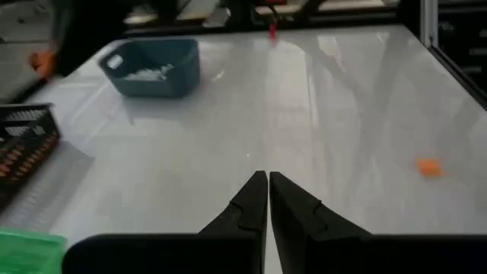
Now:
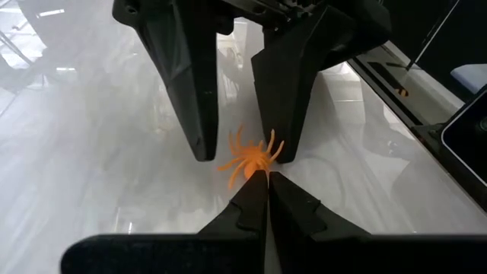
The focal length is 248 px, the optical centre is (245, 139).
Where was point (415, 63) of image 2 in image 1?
out of view
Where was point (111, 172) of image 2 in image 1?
[361, 171]
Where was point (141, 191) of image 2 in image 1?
[377, 180]
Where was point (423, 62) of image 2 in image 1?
out of view
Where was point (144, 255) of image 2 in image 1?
on the gripper
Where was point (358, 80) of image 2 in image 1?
out of view
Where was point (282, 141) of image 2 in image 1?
moved
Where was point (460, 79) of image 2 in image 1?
out of view
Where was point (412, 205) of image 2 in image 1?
out of view
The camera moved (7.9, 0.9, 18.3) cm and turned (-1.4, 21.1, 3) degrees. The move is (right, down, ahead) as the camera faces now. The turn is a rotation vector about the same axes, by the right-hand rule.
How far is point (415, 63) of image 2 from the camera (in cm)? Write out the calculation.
Same point in image 1: out of view, so can't triangulate
Estimated depth: about 207.0 cm
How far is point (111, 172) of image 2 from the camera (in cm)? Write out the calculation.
Same point in image 1: (361, 171)
Lens distortion: small
Without the rotation = (361, 171) rotated by (1.4, -21.1, -3) degrees = (263, 159)
Disparity in x = 263 - 111 = 152 px
Pixels from centre = 263 - 245 = 18 px
Depth = (focal length * move right - pixels from centre * move ahead) / disparity = (248 * 7.9 - 18 * 18.3) / 152 = (1959.2 - 329.4) / 152 = 1629.8 / 152 = 10.7 cm
